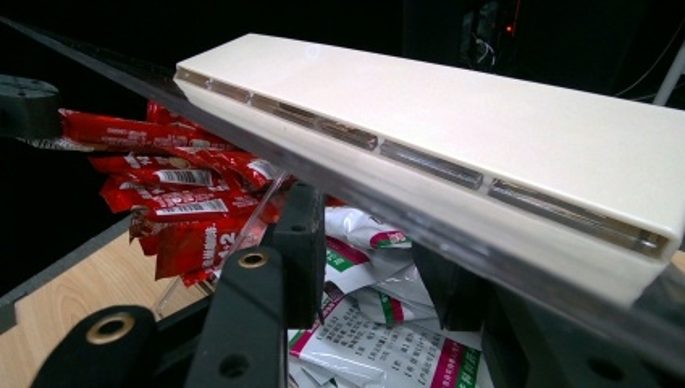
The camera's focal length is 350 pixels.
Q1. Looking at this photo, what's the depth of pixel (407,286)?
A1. approx. 132 mm

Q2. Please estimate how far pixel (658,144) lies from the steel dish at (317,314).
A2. steel dish not found

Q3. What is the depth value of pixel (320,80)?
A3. approx. 180 mm

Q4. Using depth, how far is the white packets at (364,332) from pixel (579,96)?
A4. approx. 122 mm

